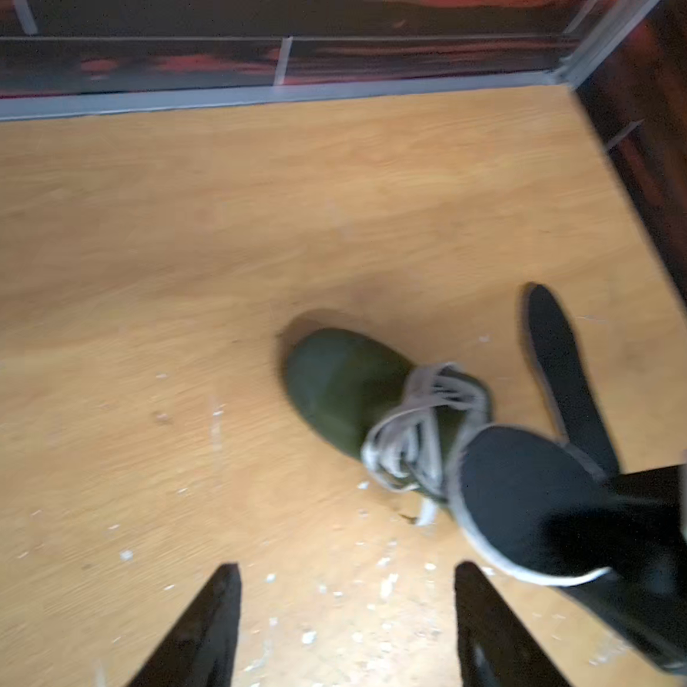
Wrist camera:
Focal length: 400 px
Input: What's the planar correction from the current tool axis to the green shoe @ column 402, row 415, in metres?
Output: right by 0.049 meters / down by 0.083 meters
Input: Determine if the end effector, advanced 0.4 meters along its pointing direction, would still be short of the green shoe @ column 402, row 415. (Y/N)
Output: N
